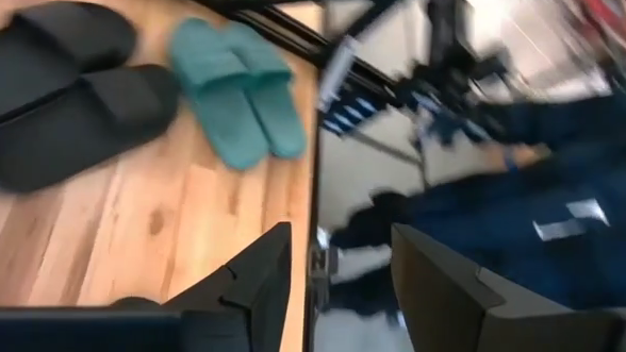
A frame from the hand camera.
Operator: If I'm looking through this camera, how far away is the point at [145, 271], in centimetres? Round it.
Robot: The depth is 45 cm.
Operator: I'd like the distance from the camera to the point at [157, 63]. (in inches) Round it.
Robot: Depth: 22 in.
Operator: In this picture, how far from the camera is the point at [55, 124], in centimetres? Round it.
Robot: Its depth is about 41 cm.
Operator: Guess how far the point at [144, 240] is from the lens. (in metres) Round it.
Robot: 0.46 m, roughly.
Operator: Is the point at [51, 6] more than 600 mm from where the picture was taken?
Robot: nope
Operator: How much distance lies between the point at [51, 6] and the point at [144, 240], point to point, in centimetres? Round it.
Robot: Roughly 31 cm in a straight line.
